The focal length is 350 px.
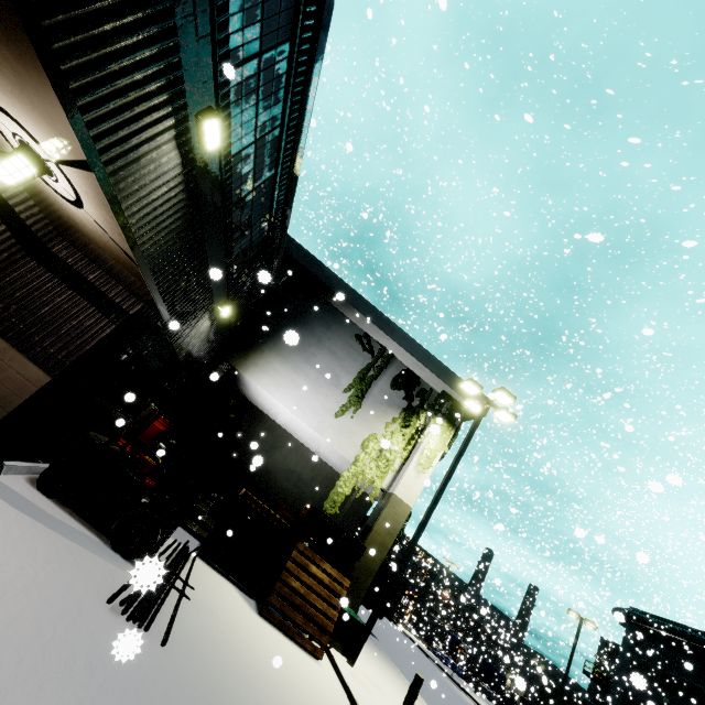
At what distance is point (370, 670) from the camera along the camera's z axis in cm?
1122

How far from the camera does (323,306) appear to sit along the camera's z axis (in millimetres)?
15898

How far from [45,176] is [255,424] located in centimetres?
1415

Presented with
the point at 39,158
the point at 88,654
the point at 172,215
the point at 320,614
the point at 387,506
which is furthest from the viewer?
the point at 387,506

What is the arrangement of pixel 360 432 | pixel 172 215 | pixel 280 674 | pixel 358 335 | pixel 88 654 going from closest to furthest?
pixel 88 654 < pixel 172 215 < pixel 280 674 < pixel 360 432 < pixel 358 335

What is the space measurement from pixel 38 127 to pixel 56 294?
3901 millimetres

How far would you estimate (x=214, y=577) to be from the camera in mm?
8844

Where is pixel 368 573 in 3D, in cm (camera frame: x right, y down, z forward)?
(57, 788, 1258)

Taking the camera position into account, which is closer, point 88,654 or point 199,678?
point 88,654

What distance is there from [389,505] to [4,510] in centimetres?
1128

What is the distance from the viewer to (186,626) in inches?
221

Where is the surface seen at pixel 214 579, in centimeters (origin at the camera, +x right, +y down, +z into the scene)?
(-341, 561, 870)

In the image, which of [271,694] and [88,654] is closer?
[88,654]

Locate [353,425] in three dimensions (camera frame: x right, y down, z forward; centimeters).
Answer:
(2, 303, 1460)

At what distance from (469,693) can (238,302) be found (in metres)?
36.6

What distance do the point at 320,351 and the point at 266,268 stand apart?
506 centimetres

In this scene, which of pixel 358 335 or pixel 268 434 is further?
pixel 268 434

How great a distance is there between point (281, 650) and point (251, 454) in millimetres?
9852

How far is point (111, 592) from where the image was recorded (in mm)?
4961

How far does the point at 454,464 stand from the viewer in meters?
12.8

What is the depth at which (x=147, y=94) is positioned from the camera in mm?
3852

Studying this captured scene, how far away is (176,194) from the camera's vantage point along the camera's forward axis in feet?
17.5

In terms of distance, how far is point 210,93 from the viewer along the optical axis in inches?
180
